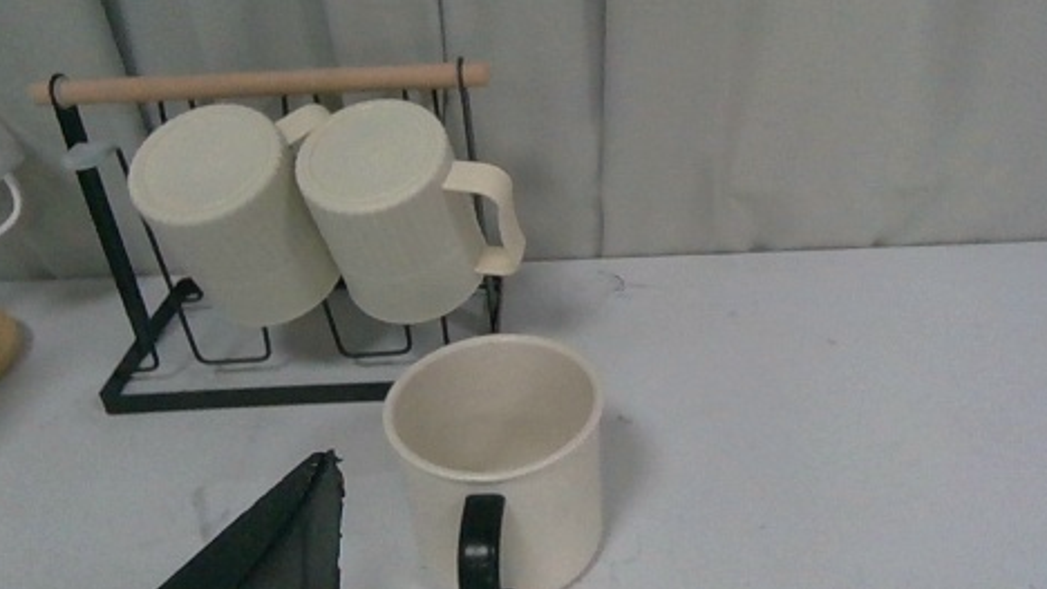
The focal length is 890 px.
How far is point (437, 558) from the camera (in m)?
0.39
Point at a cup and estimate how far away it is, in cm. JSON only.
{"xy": [491, 424], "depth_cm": 45.2}
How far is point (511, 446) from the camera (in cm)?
46.6
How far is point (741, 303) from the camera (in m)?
0.60
